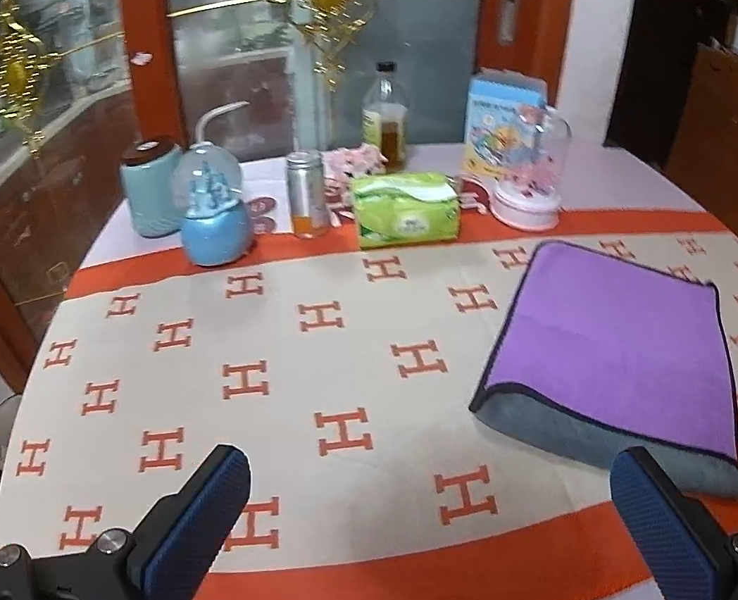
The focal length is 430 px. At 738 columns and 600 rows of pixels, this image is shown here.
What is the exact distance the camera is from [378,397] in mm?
395

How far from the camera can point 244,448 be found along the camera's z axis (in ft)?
1.176

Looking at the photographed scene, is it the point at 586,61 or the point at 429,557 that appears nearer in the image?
the point at 429,557

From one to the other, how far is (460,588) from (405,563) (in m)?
0.045

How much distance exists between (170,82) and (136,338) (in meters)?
0.527

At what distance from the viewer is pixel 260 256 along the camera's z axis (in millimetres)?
569

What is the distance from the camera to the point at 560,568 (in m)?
0.260

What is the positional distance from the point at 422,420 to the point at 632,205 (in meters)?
0.604

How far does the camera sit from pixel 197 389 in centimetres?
40.8

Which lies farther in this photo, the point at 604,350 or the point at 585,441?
the point at 604,350

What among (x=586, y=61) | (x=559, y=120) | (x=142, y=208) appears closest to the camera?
(x=559, y=120)

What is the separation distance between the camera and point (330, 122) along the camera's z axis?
33.50 inches

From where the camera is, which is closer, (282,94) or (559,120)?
(559,120)

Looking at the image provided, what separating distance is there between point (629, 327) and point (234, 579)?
48.3 cm

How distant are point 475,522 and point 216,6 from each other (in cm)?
88.5

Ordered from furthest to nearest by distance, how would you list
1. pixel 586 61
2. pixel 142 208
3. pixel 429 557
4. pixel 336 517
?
pixel 586 61
pixel 142 208
pixel 336 517
pixel 429 557

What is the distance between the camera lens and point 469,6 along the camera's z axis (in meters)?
0.713

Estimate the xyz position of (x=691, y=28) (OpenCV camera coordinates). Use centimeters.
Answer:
(203.7, -189.0, 185.5)

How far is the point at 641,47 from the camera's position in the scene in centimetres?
232.2

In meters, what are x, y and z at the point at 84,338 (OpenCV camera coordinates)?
(-0.367, 0.042, 0.468)

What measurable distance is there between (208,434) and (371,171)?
45.5 centimetres

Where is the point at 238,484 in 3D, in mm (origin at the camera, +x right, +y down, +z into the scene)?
(-36, 48, 105)

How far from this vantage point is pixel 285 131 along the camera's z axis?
86.1 cm
